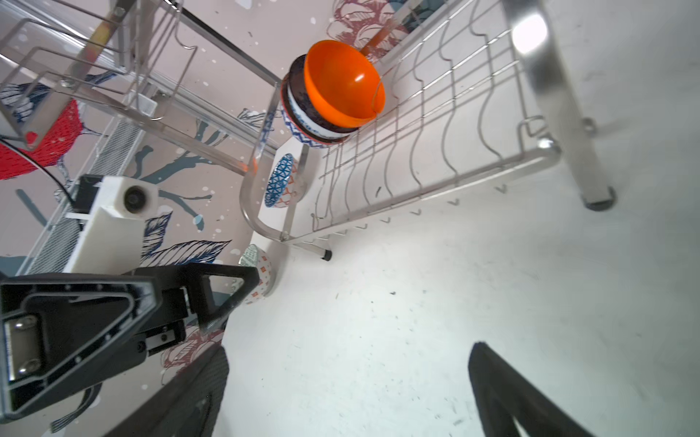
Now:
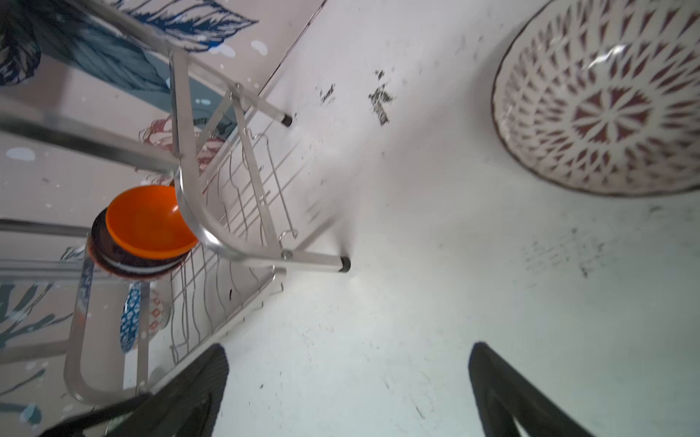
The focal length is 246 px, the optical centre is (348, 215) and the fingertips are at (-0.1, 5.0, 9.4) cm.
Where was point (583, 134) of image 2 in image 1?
out of view
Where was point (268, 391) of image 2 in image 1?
[400, 302]
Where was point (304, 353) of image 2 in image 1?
[470, 285]
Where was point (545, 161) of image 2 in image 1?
out of view
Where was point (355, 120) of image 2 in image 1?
out of view
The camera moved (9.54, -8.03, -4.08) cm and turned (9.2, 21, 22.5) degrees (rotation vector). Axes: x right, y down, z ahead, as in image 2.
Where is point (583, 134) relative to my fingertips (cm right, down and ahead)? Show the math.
Match in image 1: out of view, so can't triangulate
Depth ~ 15.3 cm
Right of the camera ~ 14.6 cm
Down from the camera ~ -4.7 cm
From the fingertips = (right, down, depth) - fingertips = (14.6, -4.7, 15.3) - (-0.1, 5.0, 9.4) = (14.7, -9.7, 5.9) cm
Between the fingers? no
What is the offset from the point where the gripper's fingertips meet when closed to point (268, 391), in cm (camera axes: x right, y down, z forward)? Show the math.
Match in image 1: (400, 302)
Lens distortion: small
Corrected for the turn = (400, 302) rotated by (-9.2, -21, -22.5) degrees = (350, 334)
Parallax in x = 350 - 268 = 82 px
Pixels from centre = 350 - 348 = 2 px
Depth = (focal length * move right - pixels from centre * move ahead) / parallax = (246 * 9.54 - 2 * (-4.08)) / 82 = (2346.84 - (-8.16)) / 82 = 2355 / 82 = 28.7 cm
Right of the camera ~ -9.4 cm
Down from the camera ~ 19.3 cm
From the fingertips = (right, down, depth) - fingertips = (-9.4, 19.3, 28.7) - (-0.1, 5.0, 9.4) = (-9.3, 14.3, 19.3) cm
Between the fingers? no
